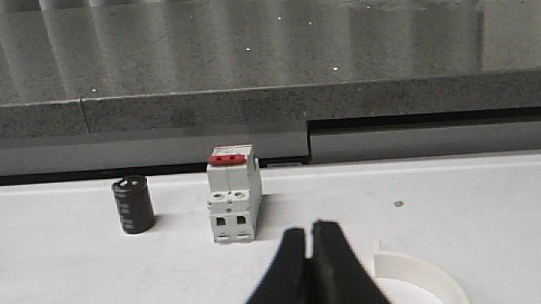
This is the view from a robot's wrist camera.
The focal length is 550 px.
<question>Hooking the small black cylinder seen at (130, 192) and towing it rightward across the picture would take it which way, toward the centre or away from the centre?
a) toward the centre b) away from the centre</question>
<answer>a</answer>
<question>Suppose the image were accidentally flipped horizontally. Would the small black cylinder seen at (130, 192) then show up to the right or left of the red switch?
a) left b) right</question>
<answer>b</answer>
